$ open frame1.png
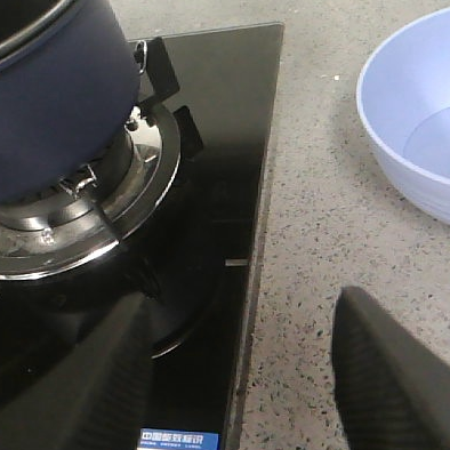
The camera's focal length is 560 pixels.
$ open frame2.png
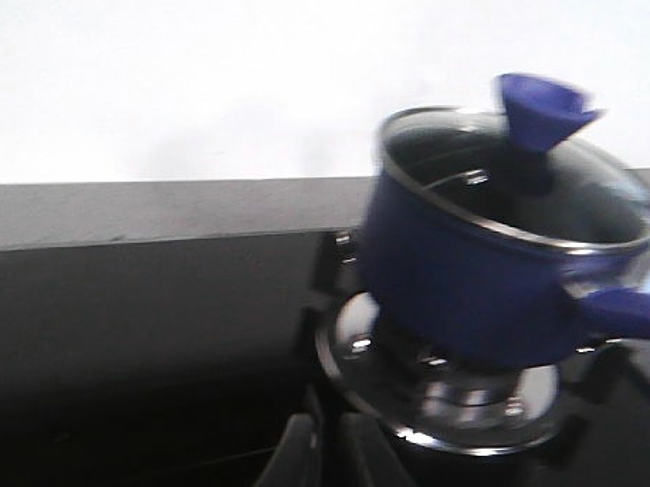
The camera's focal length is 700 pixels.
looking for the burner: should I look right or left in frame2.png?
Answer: right
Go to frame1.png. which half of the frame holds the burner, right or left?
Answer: left
